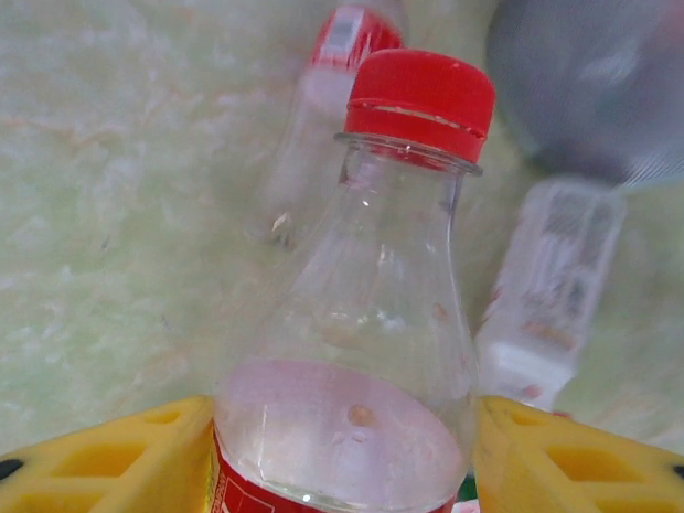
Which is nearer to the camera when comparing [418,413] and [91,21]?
[418,413]

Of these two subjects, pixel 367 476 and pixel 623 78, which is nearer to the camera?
pixel 367 476

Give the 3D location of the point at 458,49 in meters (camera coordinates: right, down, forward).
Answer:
(0.099, -0.177, 0.370)

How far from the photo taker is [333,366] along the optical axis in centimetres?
8.3

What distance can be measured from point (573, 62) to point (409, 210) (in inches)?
10.70

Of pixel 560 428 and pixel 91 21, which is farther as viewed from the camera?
pixel 91 21

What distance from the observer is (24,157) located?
26.5 cm

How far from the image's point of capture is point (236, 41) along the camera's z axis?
0.314m

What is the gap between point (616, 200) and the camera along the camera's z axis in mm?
309

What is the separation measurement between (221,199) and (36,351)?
0.145 m

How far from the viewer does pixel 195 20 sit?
1.008 ft

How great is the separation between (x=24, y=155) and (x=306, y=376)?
278mm

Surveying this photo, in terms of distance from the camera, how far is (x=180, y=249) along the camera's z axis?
0.936 feet

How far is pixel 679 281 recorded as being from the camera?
409mm

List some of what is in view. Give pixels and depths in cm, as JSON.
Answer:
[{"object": "white-labelled bottle", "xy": [549, 285], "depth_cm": 29.3}]

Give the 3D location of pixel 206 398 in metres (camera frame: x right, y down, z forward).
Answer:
(-0.028, 0.029, 0.089)

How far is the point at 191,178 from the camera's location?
293 mm

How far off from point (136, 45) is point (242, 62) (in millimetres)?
71
